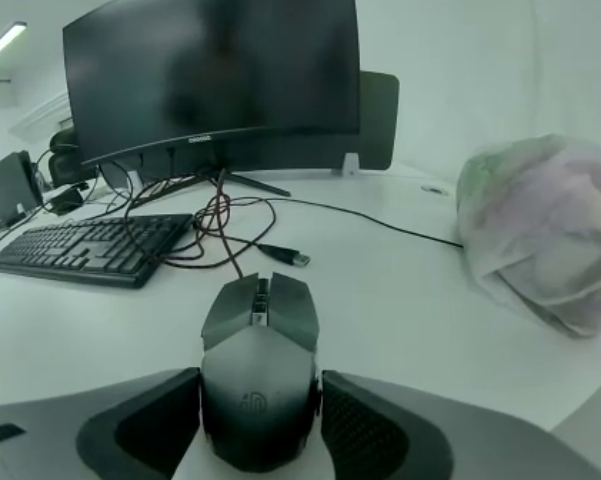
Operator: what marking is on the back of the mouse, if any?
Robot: a faint round logo
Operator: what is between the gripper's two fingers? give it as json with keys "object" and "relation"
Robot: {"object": "computer mouse", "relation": "between the gripper fingers"}
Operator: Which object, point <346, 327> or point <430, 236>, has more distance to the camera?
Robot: point <430, 236>
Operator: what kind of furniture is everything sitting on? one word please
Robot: desk
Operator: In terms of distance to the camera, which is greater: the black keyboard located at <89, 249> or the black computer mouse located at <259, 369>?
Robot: the black keyboard
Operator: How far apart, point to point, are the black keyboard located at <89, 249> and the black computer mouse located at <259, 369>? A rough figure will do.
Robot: 261 millimeters
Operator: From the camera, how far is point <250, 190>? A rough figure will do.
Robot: 424 millimeters
